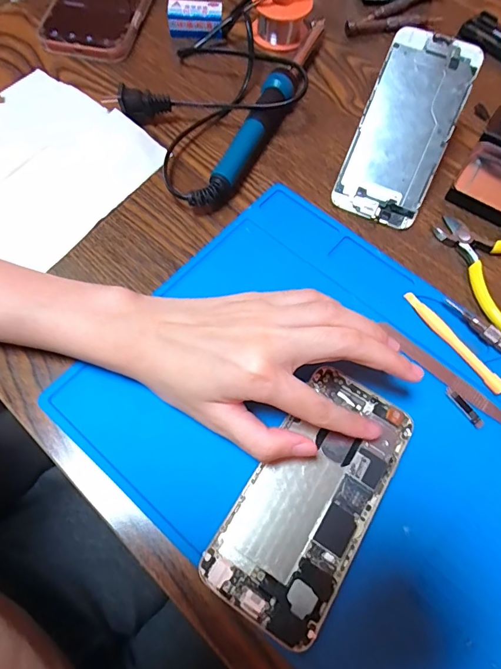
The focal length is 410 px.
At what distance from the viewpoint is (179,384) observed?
21.8 cm

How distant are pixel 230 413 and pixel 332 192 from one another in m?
0.195

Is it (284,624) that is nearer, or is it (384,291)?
(284,624)

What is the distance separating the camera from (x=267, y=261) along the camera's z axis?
29.7 centimetres

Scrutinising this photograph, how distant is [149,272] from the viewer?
28.6cm

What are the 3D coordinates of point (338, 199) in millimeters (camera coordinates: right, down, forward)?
(67, -103, 315)

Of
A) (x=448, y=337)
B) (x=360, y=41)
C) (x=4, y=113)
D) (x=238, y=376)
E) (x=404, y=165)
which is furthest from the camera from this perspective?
(x=360, y=41)

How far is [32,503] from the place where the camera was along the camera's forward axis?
0.508 metres

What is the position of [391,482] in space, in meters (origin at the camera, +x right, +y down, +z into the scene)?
(0.079, 0.083, 0.231)

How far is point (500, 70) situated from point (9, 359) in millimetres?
494

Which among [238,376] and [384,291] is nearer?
[238,376]

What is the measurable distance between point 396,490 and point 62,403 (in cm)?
20.0

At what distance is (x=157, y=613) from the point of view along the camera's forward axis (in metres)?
0.459

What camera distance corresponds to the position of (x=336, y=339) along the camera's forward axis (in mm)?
200

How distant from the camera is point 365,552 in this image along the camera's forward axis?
218 mm

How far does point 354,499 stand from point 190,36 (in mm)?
425

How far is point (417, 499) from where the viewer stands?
230 millimetres

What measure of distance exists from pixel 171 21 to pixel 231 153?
0.184 m

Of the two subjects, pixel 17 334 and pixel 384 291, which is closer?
pixel 17 334

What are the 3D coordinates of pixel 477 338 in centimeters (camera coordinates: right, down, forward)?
(15.0, 0.3, 27.3)

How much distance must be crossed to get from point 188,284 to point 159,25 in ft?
1.022

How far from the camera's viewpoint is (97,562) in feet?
1.383

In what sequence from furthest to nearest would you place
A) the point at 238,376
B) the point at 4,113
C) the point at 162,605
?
1. the point at 162,605
2. the point at 4,113
3. the point at 238,376
